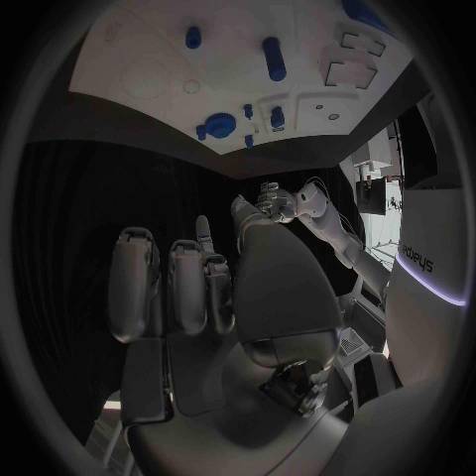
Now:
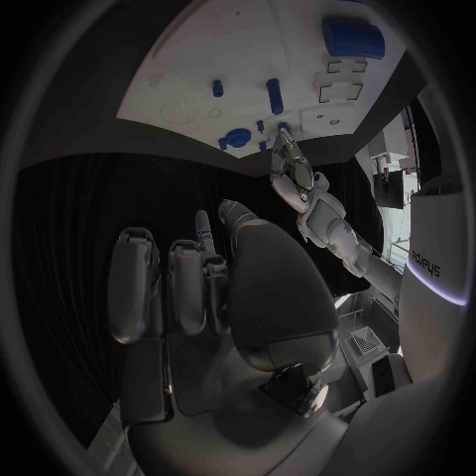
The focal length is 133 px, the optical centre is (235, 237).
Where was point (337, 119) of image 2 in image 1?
[337, 114]
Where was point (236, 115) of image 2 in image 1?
[218, 92]
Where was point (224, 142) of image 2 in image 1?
[203, 130]
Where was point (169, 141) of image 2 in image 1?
[135, 125]
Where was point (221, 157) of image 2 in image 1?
[199, 151]
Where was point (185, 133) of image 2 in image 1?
[154, 114]
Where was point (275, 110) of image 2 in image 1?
[274, 74]
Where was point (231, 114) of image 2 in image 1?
[212, 90]
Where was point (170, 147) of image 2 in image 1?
[137, 133]
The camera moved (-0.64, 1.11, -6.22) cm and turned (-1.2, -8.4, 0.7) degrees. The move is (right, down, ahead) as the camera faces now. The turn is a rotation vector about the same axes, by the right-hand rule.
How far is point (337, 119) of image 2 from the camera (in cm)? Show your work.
In image 1: (337, 114)
Lens distortion: too large to triangulate
Depth ~ 19.5 cm
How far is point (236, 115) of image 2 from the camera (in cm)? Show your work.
In image 1: (218, 92)
Lens distortion: too large to triangulate
Depth ~ 21.2 cm
